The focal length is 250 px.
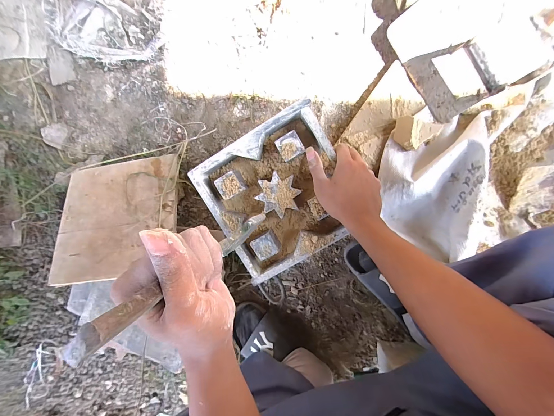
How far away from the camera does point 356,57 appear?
49.8cm

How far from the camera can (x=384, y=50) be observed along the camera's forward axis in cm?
49.1

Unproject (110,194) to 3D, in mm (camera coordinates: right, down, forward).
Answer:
(-351, -29, 525)

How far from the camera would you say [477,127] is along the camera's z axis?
0.443 metres

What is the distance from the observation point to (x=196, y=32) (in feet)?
1.685

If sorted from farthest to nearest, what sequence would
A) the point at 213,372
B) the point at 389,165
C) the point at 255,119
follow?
the point at 255,119 > the point at 389,165 > the point at 213,372

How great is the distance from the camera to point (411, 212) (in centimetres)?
50.0

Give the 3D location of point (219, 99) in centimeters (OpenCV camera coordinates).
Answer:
(-12.3, -23.1, 53.2)

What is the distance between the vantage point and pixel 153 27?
509 mm

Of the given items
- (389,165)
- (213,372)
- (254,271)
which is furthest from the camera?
(389,165)

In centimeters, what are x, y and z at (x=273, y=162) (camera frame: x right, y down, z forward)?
(-0.5, -8.0, 43.8)

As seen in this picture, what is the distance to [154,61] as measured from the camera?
1.744 ft

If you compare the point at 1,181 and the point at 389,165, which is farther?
the point at 1,181

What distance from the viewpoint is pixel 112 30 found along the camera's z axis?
0.528 m

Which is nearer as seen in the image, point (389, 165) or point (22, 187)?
point (389, 165)

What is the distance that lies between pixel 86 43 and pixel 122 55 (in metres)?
0.078

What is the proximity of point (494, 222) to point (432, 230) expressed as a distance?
0.440 ft

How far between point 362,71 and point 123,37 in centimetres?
50.4

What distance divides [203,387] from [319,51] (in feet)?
1.862

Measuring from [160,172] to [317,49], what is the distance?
1.350 ft

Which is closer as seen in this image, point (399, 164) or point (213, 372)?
point (213, 372)

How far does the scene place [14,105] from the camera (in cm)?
56.8

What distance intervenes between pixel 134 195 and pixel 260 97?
0.333 m
